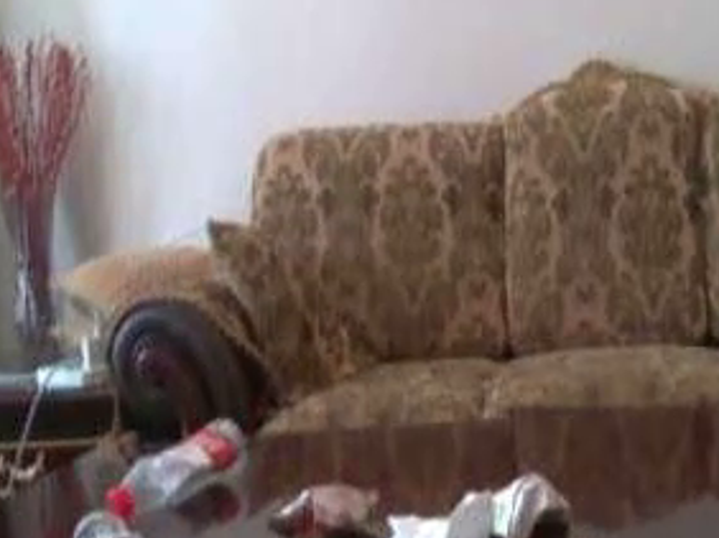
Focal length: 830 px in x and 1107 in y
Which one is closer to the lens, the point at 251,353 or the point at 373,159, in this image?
The point at 251,353.
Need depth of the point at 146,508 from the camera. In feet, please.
Around 3.4 ft.
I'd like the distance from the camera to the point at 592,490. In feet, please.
Around 3.0 ft.
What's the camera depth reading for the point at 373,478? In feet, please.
Around 3.5 ft.
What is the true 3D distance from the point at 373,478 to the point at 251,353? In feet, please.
Around 3.0 ft.
